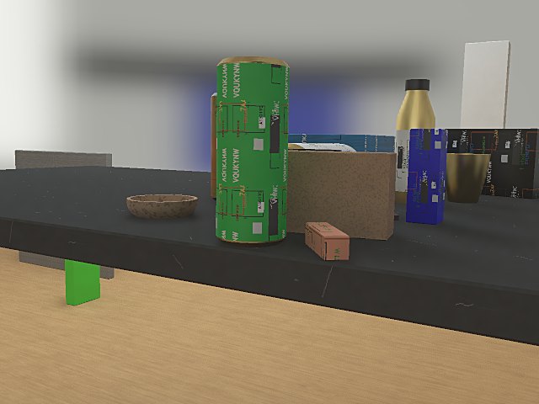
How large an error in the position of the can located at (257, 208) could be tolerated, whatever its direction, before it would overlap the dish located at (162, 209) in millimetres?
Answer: 102 mm
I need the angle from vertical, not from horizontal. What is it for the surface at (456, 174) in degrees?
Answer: 11°
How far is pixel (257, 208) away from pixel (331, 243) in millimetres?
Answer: 63 mm
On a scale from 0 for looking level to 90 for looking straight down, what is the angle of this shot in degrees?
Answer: 7°
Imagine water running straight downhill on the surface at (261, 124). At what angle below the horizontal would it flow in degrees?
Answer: 90°
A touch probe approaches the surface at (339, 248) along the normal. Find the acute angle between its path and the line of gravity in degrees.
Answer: 90°
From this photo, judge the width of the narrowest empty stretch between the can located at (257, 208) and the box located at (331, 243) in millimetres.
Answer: 15 mm
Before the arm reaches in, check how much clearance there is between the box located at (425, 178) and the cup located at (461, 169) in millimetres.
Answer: 165 mm
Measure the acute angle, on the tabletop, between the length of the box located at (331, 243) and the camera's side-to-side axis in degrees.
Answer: 81°
